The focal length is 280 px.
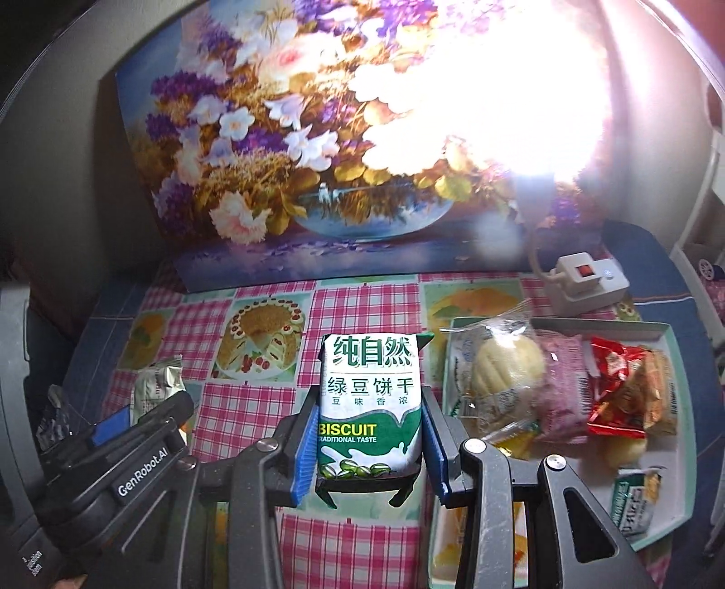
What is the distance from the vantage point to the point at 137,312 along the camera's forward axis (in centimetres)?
39.6

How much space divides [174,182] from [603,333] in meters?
0.53

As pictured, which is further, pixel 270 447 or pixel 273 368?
pixel 273 368

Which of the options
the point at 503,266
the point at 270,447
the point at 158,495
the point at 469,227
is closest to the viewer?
the point at 158,495

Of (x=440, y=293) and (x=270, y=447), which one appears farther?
(x=440, y=293)

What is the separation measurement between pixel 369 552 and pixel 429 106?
389 mm

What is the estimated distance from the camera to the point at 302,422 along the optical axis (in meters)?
0.09

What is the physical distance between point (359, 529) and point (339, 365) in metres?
0.17

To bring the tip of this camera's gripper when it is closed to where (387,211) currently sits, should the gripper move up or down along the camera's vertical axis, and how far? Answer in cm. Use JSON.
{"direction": "up", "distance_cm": 14.8}

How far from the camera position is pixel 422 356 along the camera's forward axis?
26.1 centimetres

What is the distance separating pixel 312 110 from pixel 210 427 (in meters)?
0.34

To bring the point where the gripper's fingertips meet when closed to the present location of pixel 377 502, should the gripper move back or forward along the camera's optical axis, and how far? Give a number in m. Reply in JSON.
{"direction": "forward", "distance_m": 0.064}

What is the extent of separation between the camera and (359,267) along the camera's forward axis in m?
0.32

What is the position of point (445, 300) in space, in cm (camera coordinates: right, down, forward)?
(8.4, -2.0, 29.3)

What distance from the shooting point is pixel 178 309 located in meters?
0.37

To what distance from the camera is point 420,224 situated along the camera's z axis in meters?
0.28

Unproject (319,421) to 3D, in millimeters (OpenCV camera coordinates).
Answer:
(-18, 39, 99)

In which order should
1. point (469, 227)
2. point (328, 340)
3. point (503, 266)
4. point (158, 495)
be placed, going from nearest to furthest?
1. point (158, 495)
2. point (328, 340)
3. point (469, 227)
4. point (503, 266)

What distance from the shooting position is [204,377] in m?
0.29

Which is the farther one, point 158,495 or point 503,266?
point 503,266

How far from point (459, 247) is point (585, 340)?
0.17m

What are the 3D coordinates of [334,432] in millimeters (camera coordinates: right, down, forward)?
(-12, 42, 97)

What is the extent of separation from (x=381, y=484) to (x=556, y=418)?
162 mm

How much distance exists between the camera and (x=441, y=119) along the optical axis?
202 millimetres

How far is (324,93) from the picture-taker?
0.643ft

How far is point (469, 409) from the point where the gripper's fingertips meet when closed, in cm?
11.1

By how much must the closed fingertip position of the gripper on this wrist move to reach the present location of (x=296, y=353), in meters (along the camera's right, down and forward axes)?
(-0.076, 0.000, 0.157)
